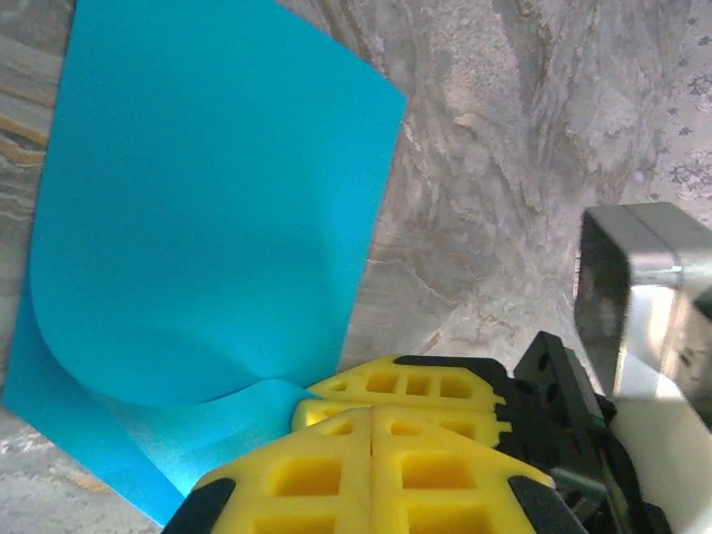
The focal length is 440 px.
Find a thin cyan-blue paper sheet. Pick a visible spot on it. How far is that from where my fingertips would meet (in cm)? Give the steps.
Where the fingertips would meet: at (367, 431), depth ≈ 9.3 cm
Thin cyan-blue paper sheet: at (224, 139), depth ≈ 11.0 cm
Ahead = object depth − fingertip depth = 11.0 − 9.3 = 1.7 cm
Right of the fingertips ≈ -3.6 cm
Down from the fingertips ≈ -6.7 cm
Distance = √(ahead² + right² + down²) = √(1.7² + (-3.6)² + (-6.7)²) = 7.8 cm
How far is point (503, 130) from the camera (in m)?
0.223
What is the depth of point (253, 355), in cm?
12.9
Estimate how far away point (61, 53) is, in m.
0.084
